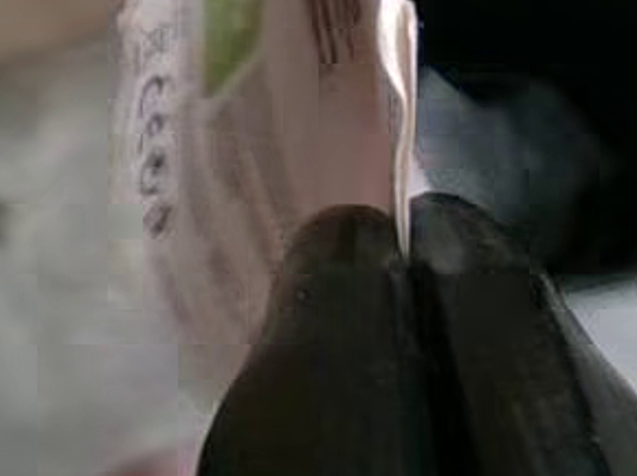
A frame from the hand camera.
far object point (x=295, y=244) vs point (x=334, y=58): point (x=334, y=58)
depth at point (x=25, y=446) (meters): 0.774
viewer distance to point (x=425, y=273) (meters): 0.077
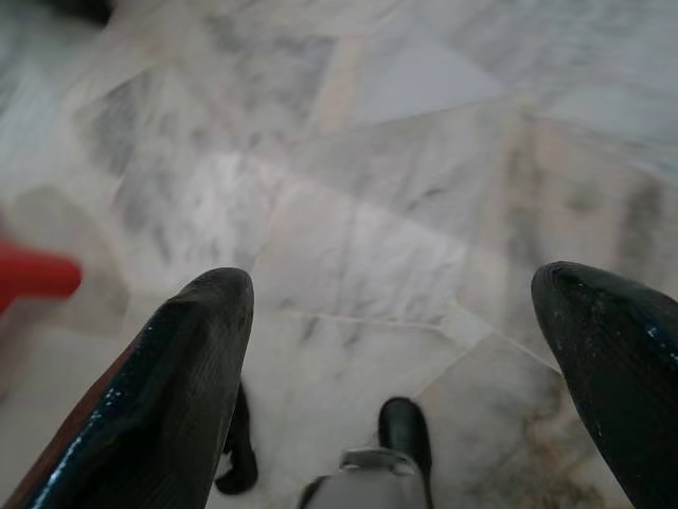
far object point (x=350, y=169) vs point (x=177, y=23): point (x=177, y=23)
depth at point (x=203, y=128) (meters): 0.822
viewer distance to point (x=73, y=27) (meters): 0.904
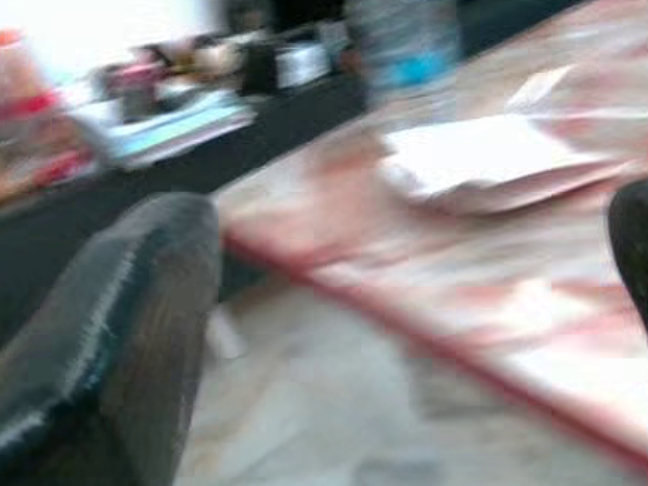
far object point (x=590, y=36) vs point (x=491, y=115): point (x=590, y=36)
depth at point (x=168, y=119) (meters): 1.059
viewer distance to point (x=532, y=226) (meters): 0.302
